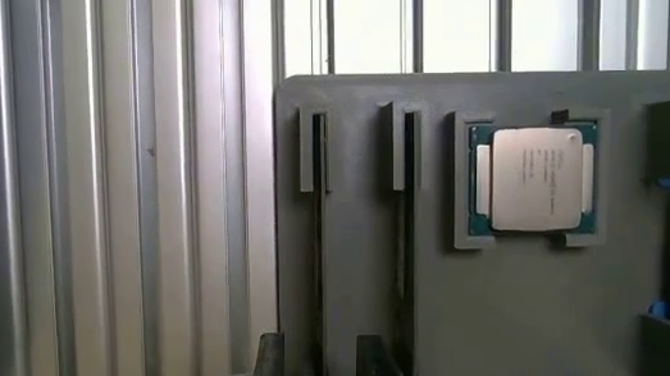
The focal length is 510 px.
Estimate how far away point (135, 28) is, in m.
0.230
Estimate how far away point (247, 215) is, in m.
0.231
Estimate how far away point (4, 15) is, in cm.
22.7
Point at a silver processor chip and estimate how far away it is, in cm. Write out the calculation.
Location: (537, 184)
Edge pixels: (537, 128), (537, 230)
Size in the image = 230 − 128 = 102 px
Physical size ≈ 4.2 cm
Depth = focal length × physical size / size in the image = 510 × 4.2 / 102 = 21.0 cm
